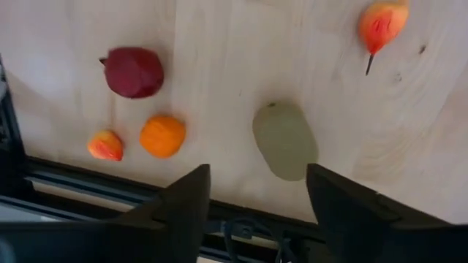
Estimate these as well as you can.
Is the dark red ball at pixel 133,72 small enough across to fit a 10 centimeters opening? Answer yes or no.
Yes
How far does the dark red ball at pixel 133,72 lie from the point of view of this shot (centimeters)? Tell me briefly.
Looks like 19.2 centimeters.
